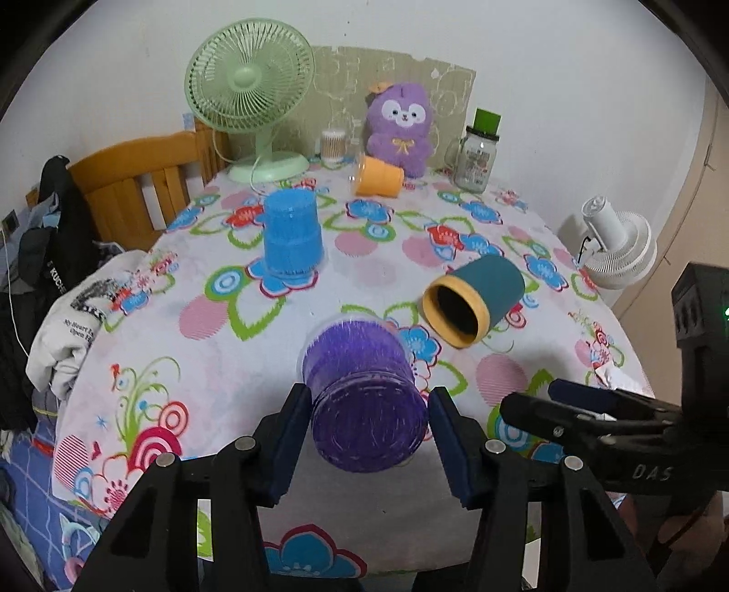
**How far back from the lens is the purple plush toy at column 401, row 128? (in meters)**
0.467

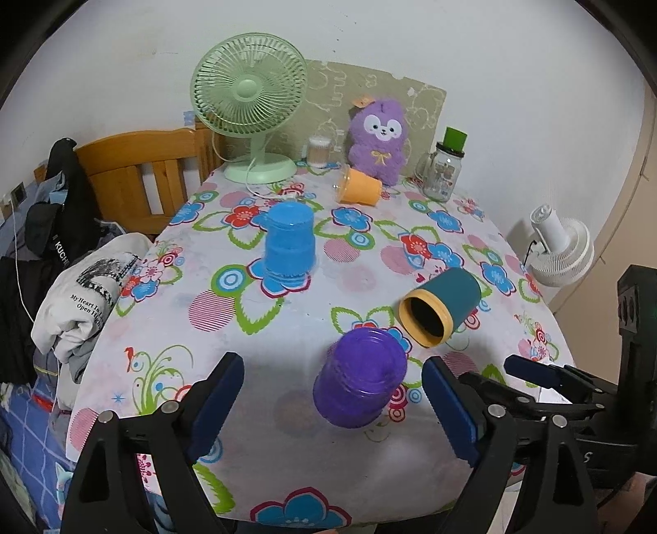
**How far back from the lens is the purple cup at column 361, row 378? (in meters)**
0.154

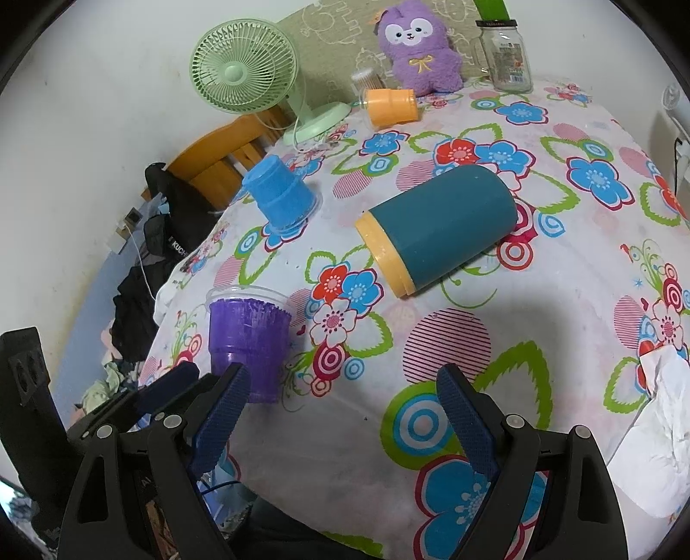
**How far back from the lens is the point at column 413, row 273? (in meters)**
0.158

